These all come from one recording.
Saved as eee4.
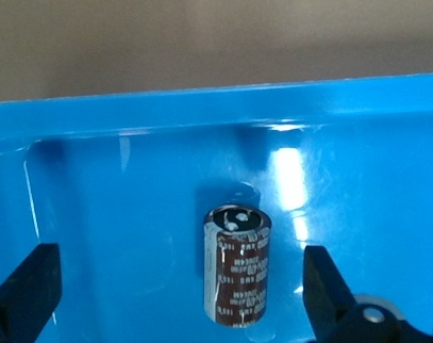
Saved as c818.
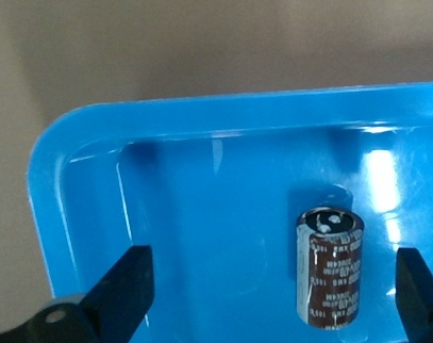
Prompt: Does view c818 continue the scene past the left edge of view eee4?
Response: yes

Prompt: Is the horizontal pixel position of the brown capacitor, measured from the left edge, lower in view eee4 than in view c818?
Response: yes

